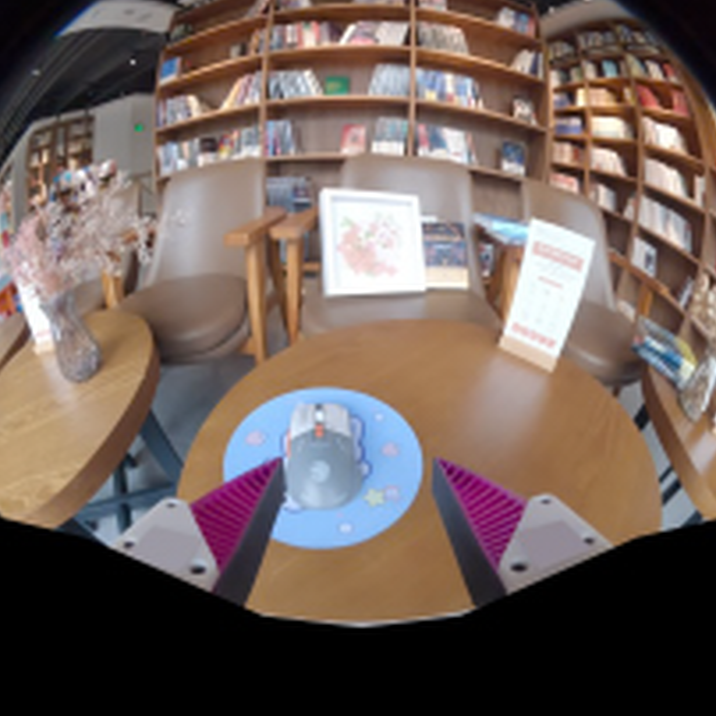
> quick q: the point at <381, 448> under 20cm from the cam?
no
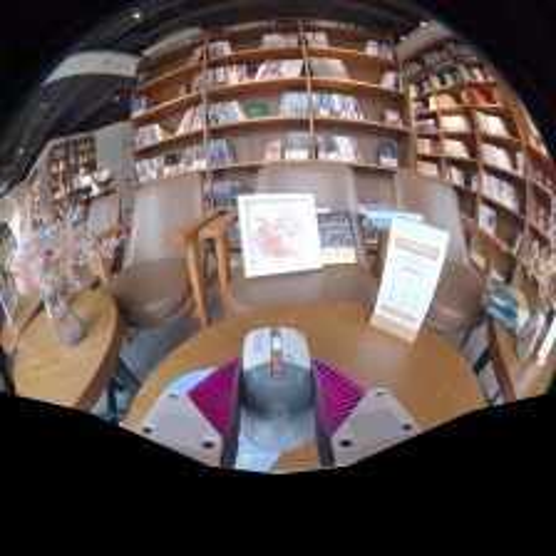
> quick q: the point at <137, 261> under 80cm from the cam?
no
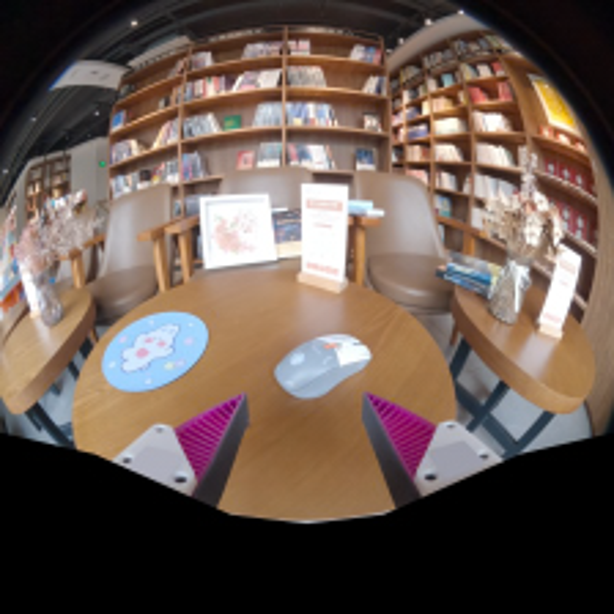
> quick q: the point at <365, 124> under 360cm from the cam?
yes
